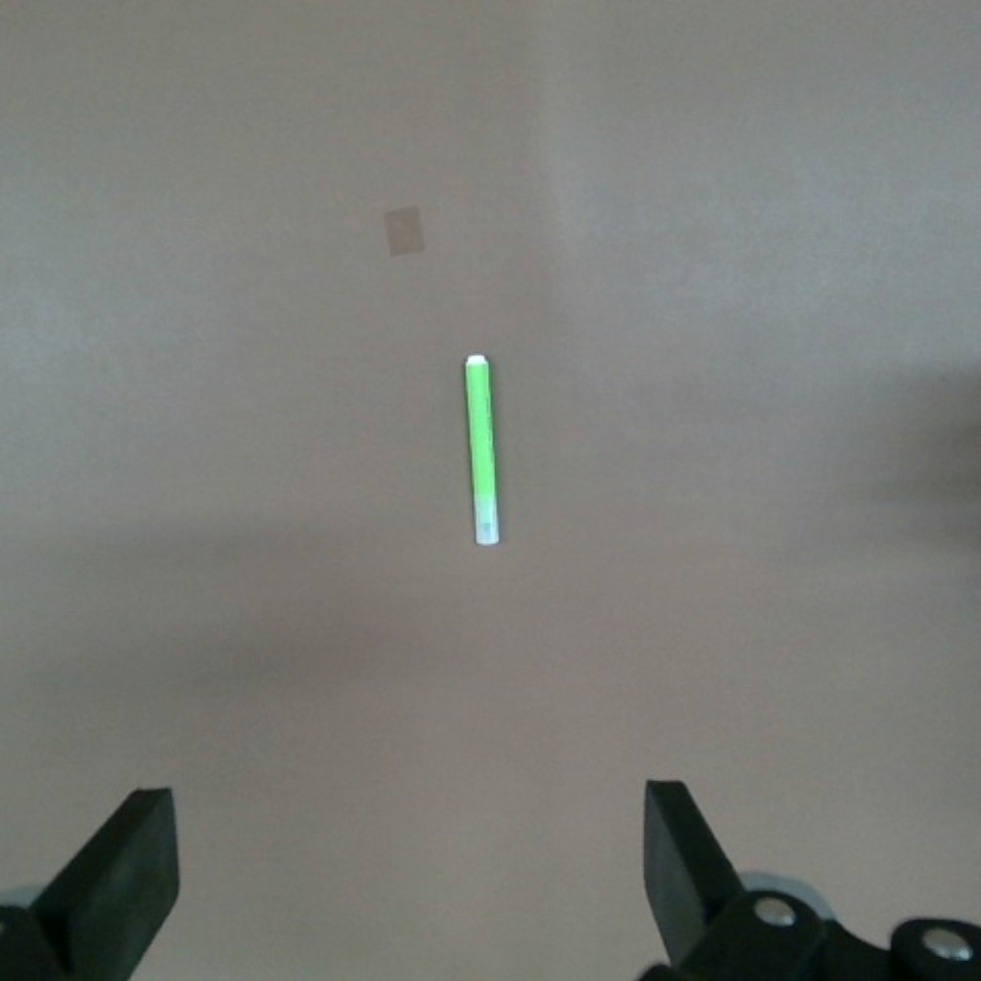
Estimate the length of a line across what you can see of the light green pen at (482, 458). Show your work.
Real span ≈ 13.4 cm
Opposite edges: (476, 354), (488, 544)
Apparent span = √((488 - 476)² + (544 - 354)²) = 190 px
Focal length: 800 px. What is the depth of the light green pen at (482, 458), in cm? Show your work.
Depth = focal length · real span / apparent span = 800 · 13.4 / 190 = 56.4 cm
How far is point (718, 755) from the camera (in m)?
0.59
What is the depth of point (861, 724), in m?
0.58
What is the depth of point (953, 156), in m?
0.52
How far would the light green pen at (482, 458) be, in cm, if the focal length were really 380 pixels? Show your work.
Depth = focal length · real span / apparent span = 380 · 13.4 / 190 = 26.8 cm
